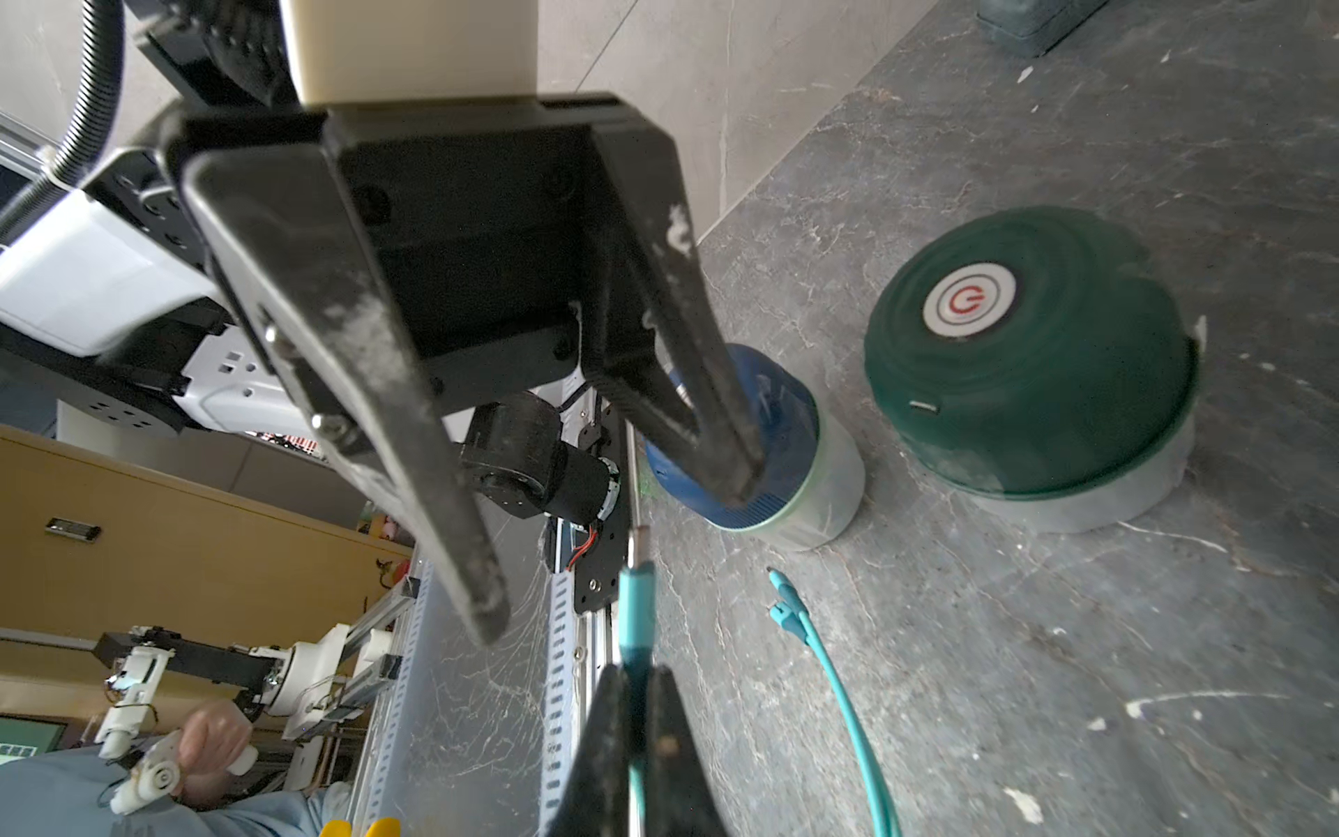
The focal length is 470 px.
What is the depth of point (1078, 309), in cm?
13.4
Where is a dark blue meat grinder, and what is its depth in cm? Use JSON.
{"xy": [782, 448], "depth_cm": 22.3}
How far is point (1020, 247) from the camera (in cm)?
14.8
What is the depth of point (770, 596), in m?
0.293
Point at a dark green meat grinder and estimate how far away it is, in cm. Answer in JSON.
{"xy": [1029, 347], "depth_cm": 13.8}
